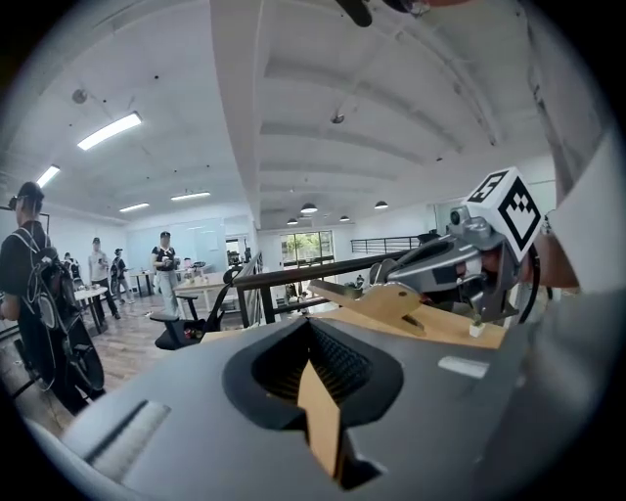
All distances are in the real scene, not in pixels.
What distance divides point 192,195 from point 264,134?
8.934 ft

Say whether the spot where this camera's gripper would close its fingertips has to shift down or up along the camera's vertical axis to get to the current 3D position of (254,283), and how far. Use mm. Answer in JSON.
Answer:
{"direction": "down", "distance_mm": 150}

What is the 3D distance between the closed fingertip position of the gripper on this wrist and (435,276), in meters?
0.115

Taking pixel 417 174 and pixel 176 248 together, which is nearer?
pixel 176 248

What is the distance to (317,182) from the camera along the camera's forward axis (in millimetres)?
5675

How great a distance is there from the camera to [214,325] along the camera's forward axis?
1078mm

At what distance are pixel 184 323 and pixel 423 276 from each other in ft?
6.242

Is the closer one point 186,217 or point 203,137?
point 203,137

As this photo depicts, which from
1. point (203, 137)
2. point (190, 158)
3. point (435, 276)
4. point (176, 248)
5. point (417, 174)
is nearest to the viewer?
point (435, 276)

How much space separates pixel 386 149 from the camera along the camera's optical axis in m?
3.763

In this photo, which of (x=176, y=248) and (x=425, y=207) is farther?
(x=425, y=207)

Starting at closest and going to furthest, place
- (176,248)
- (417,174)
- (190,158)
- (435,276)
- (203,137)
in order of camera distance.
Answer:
(435,276)
(203,137)
(190,158)
(176,248)
(417,174)

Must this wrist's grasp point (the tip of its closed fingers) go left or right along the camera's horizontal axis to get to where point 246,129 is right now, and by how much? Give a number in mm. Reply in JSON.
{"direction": "left", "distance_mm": 531}

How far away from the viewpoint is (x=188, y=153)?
2727 millimetres

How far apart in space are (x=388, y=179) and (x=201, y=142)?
22.707ft

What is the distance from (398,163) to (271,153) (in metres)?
4.570

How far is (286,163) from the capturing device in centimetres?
430.9

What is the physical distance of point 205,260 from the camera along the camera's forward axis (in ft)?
15.215

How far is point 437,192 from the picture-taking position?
4560mm

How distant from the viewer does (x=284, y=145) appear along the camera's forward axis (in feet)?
11.084

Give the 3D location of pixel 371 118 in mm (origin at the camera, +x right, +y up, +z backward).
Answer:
(1426, 2990, -2599)

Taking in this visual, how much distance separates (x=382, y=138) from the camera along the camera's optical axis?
3343 mm

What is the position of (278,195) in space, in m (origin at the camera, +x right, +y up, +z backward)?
(-1.335, 2.321, -6.119)

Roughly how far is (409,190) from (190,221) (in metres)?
8.884

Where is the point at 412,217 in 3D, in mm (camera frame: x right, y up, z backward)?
(4594, 1386, -5743)

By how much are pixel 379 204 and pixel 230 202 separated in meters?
5.797

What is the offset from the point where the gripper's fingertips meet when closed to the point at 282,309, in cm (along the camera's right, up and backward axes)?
(-18.2, -34.1, -79.7)
